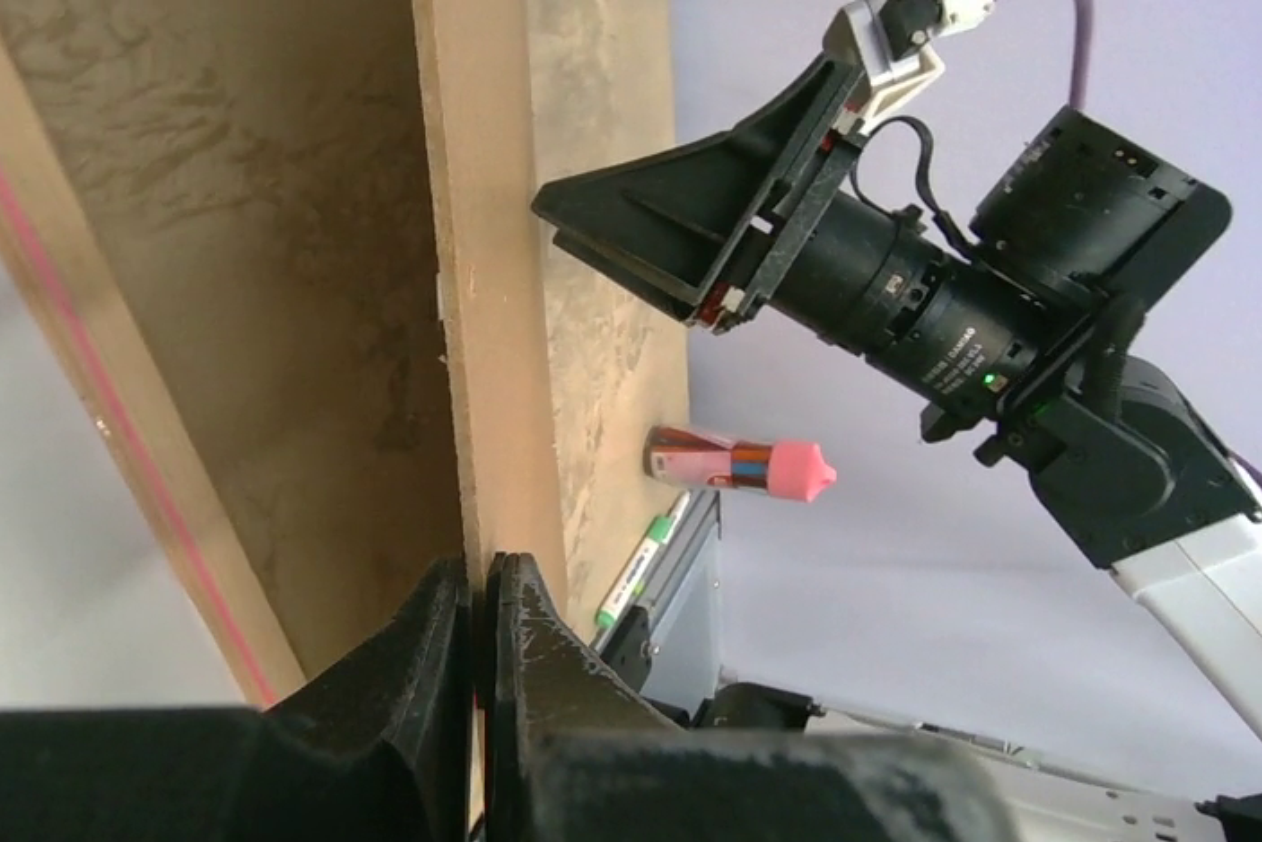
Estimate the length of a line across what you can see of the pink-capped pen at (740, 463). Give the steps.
True size ≈ 13.6 cm
Edge pixels: (644, 451), (835, 475)
Apparent size = √((835 − 644)² + (475 − 451)²) = 193 px
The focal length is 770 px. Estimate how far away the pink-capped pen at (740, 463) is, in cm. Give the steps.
Depth = focal length × true size / apparent size = 770 × 13.6 / 193 = 54.3 cm
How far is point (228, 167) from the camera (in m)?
0.24
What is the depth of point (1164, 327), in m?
0.51
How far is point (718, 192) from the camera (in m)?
0.30
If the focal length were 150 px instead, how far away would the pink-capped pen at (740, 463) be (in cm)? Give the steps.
Depth = focal length × true size / apparent size = 150 × 13.6 / 193 = 10.6 cm
